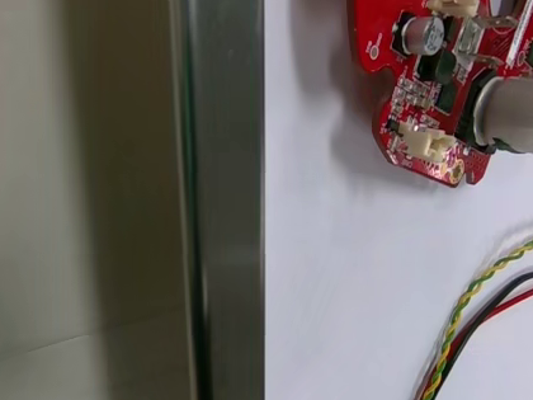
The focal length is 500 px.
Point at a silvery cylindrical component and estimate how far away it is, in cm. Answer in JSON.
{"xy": [504, 114], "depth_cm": 11.5}
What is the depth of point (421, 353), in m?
0.162
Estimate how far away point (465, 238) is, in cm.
15.6
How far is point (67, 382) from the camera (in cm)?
10.6
